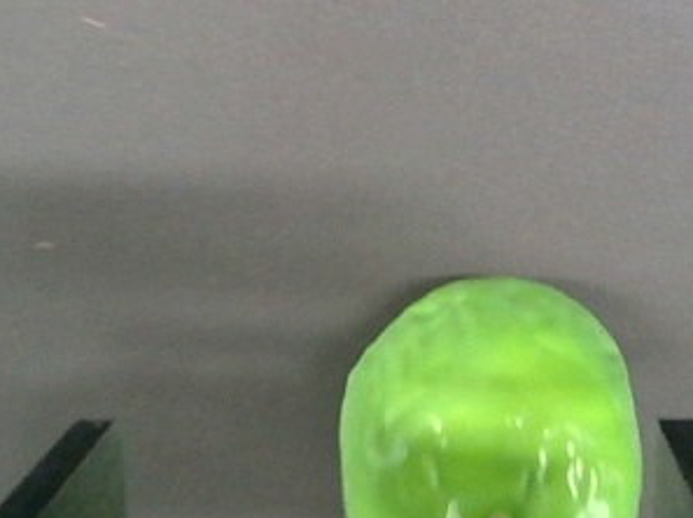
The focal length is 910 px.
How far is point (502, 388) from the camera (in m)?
0.187
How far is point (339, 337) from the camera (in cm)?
25.2
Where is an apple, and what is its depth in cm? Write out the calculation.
Position in the image: (493, 458)
Edge pixels: (340, 469), (641, 450)
Size in pixels = √((641 − 340)² + (469 − 450)²) = 302 px
Real size ≈ 6.5 cm
Distance = focal length × real size ÷ size in pixels = 910 × 6.5 ÷ 302 = 19.6 cm
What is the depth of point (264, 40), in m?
0.244
